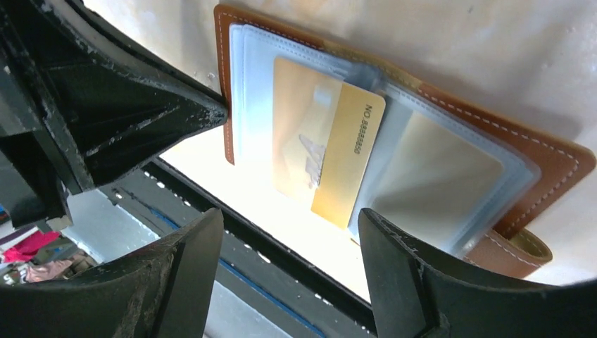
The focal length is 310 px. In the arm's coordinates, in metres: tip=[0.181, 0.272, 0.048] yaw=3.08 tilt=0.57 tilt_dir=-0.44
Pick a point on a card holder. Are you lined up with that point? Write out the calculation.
Card holder: pixel (510, 253)
Going straight down, the gripper lands at: (314, 184)
Error right in the picture: about 0.092 m
Error up in the picture: about 0.011 m, after correcting for the viewing angle (in raw pixels, the point is below the landing spot)
Picture right, in the arm's axes = (cos(yaw), sin(yaw)) = (cos(3.08), sin(3.08)) = (-0.998, 0.062)
Picture up, in the arm's axes = (-sin(yaw), cos(yaw)) = (-0.062, -0.998)
Move = error right * picture right + error up * picture up = 0.092 * (-0.998, 0.062) + 0.011 * (-0.062, -0.998) = (-0.092, -0.005) m
Goal = tip + move = (0.181, 0.272) + (-0.092, -0.005) = (0.089, 0.267) m
Distance to move = sqrt((-0.092)^2 + (-0.005)^2) = 0.092 m
Lined up (within 0.02 m)? 0.092 >= 0.02, so no
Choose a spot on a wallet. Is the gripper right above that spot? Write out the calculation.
Wallet: pixel (471, 158)
Going straight down, the gripper lands at: (314, 184)
Error right in the picture: about 0.064 m
Error up in the picture: about 0.045 m
Picture right, in the arm's axes = (cos(yaw), sin(yaw)) = (cos(3.08), sin(3.08)) = (-0.998, 0.062)
Picture up, in the arm's axes = (-sin(yaw), cos(yaw)) = (-0.062, -0.998)
Move = error right * picture right + error up * picture up = 0.064 * (-0.998, 0.062) + 0.045 * (-0.062, -0.998) = (-0.067, -0.041) m
Goal = tip + move = (0.181, 0.272) + (-0.067, -0.041) = (0.114, 0.231) m
Distance to move = sqrt((-0.067)^2 + (-0.041)^2) = 0.079 m
Lined up (within 0.02 m)? 0.079 >= 0.02, so no
